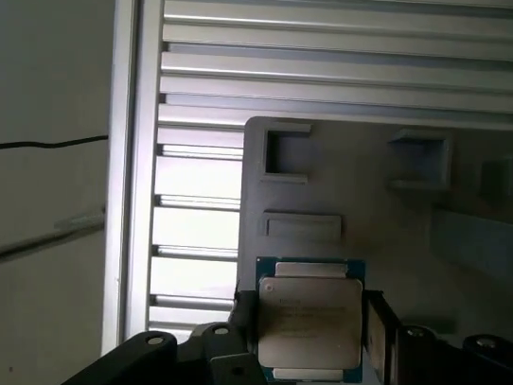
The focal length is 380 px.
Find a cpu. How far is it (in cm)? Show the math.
Location: (310, 308)
Edge pixels: (308, 380), (310, 259)
Size in the image = √((310 - 308)² + (380 - 259)²) = 121 px
Actual size ≈ 5.0 cm
Distance = focal length · actual size / size in the image = 380 · 5.0 / 121 = 15.7 cm
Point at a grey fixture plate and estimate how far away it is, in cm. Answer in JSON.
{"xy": [374, 215], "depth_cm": 28.3}
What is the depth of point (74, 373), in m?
1.151
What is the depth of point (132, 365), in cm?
9.4
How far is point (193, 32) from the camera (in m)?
0.287
